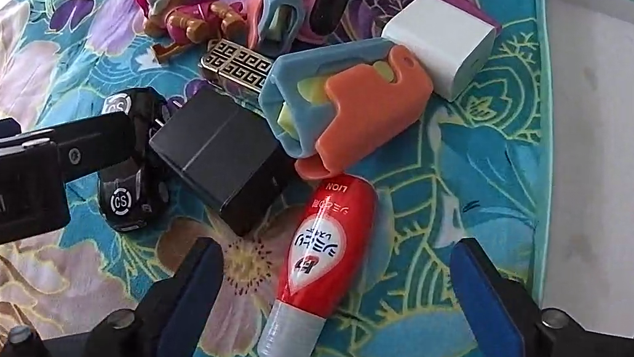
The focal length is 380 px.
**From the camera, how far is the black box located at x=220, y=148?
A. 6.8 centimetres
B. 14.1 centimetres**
B. 14.1 centimetres

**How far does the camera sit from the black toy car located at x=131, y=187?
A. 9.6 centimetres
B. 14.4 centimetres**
B. 14.4 centimetres

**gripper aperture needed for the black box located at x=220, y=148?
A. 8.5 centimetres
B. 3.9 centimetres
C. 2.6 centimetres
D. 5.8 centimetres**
B. 3.9 centimetres

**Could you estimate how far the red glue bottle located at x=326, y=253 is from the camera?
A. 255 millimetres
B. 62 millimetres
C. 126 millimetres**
C. 126 millimetres

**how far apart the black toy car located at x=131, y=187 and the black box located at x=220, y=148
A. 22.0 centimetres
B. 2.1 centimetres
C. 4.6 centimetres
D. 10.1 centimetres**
C. 4.6 centimetres

